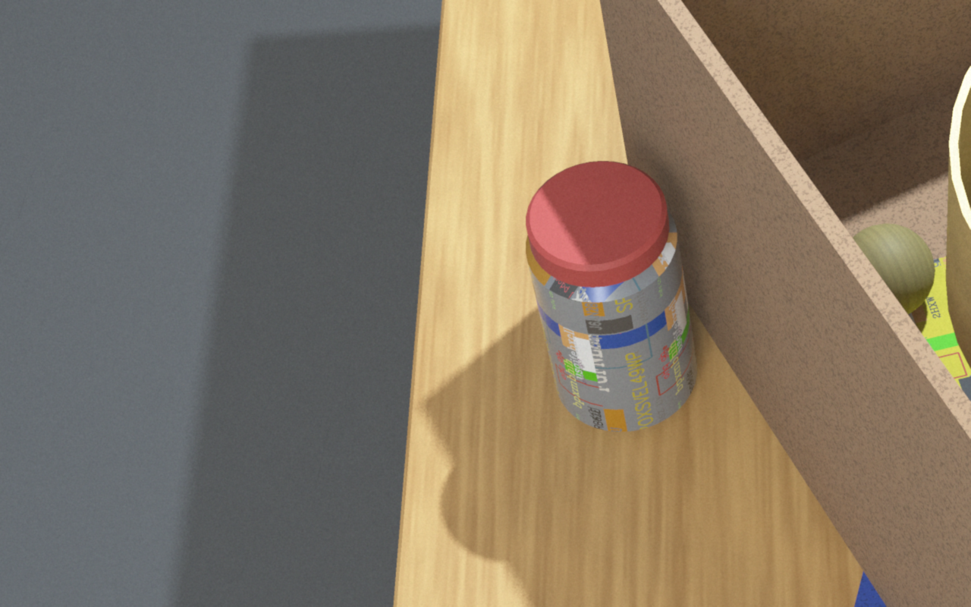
Prompt: When you look at this picture and think about how far things are from the camera, which would you say is nearer, pixel [448, 48] or the jar at pixel [611, 295]?
Response: jar at pixel [611, 295]

Prompt: From this vantage point, how far off is pixel [230, 467]? Report lengths in feet. Roughly is fine.
Response: 7

Prompt: Which one's nearer, pixel [282, 390] or pixel [567, 262]?
Response: pixel [567, 262]

Prompt: What distance separates pixel [655, 195] from the camera? Report lengths in feet. Roughly is fine.
Response: 4

Prompt: Tell me how far into the scene pixel [497, 577] sits, measured from the camera. Report lengths in feet. Roughly is fine.
Response: 4

Prompt: Estimate depth: pixel [608, 158]. Report lengths in feet. Roughly is fine.
Response: 4

